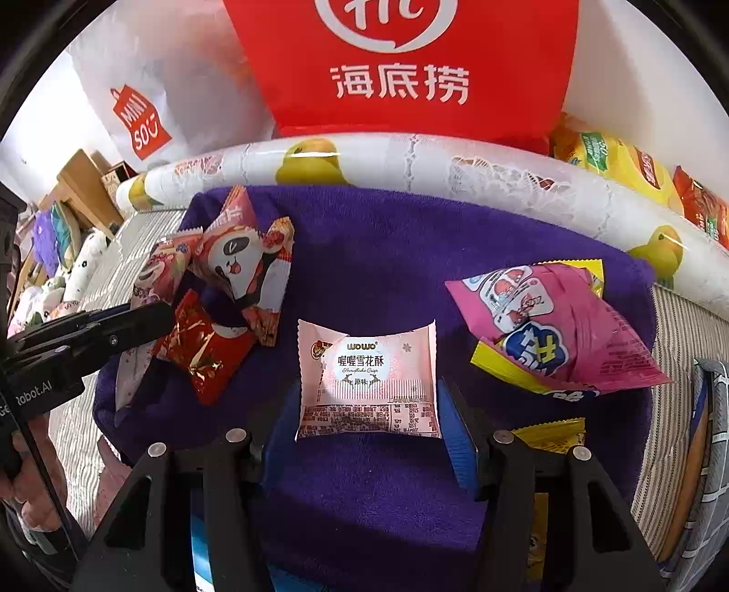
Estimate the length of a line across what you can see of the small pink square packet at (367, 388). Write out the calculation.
Actual size ≈ 4.0 cm
Opposite edges: (367, 337), (368, 432)
Size in pixels = sqrt((368 - 367)^2 + (432 - 337)^2) = 95 px
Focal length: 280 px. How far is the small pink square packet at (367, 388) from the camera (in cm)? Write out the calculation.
Distance from the camera = focal length * actual size / size in pixels = 280 * 4.0 / 95 = 11.8 cm
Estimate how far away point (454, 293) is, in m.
0.147
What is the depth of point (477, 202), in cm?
14.6
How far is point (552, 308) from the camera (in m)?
0.089
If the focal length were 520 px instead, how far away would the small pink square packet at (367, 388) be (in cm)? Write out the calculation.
Distance from the camera = focal length * actual size / size in pixels = 520 * 4.0 / 95 = 21.9 cm
